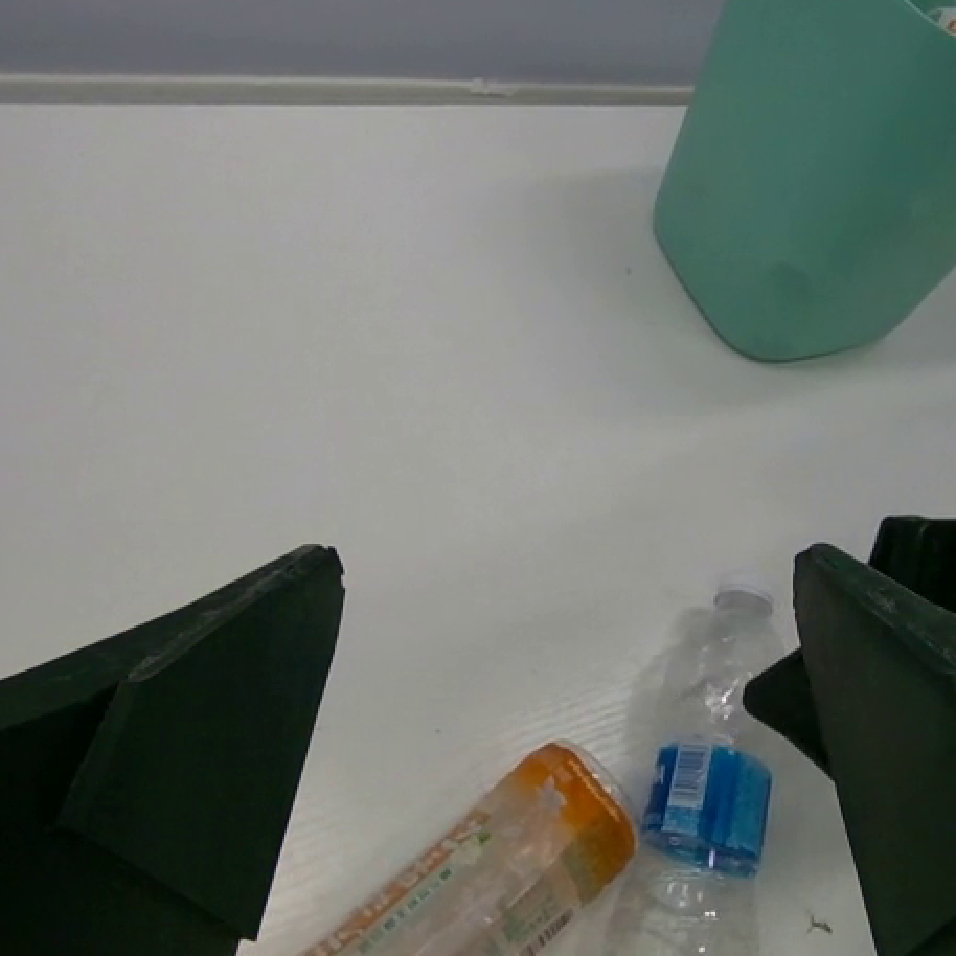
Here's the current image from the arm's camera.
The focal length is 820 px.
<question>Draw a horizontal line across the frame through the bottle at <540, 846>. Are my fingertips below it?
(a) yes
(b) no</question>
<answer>b</answer>
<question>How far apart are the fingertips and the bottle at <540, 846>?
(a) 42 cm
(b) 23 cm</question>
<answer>b</answer>
